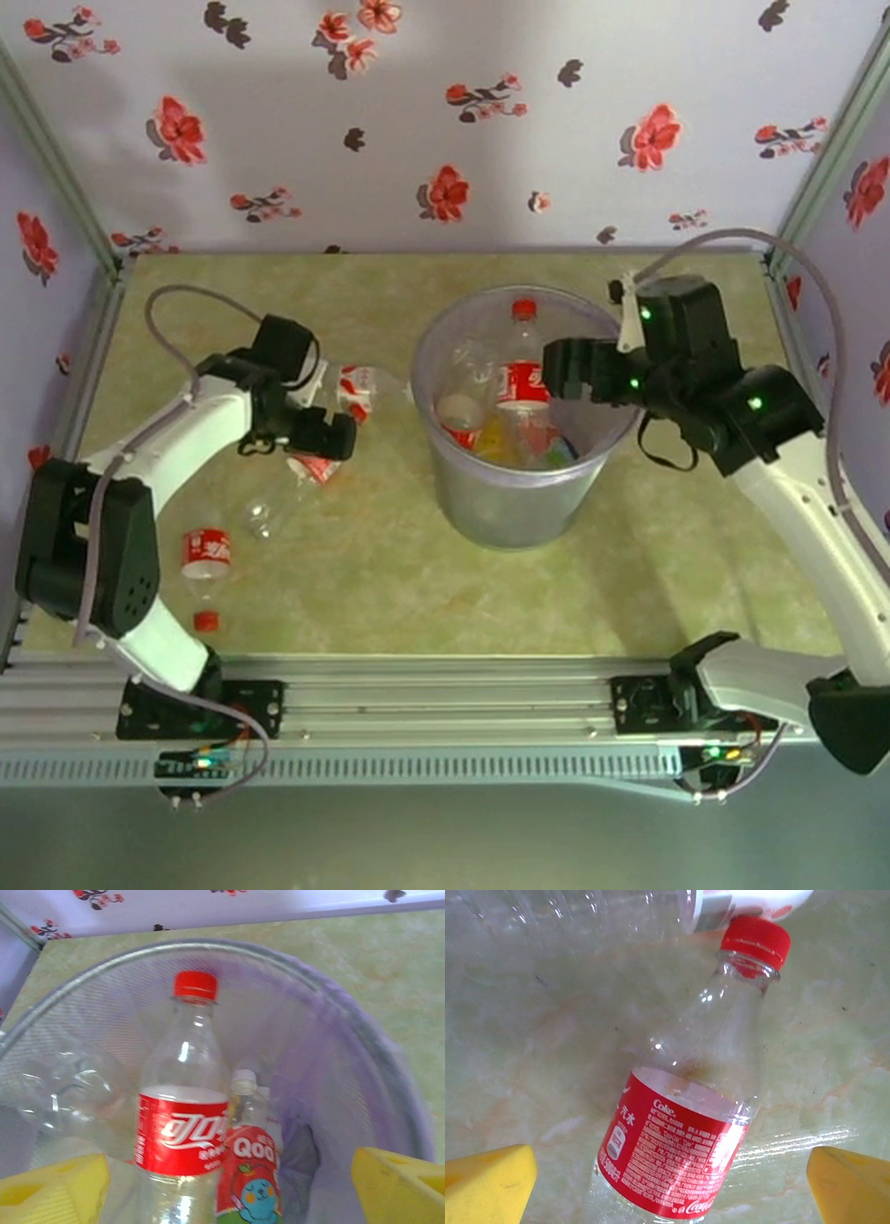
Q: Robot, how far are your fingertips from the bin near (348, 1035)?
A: 0.078 m
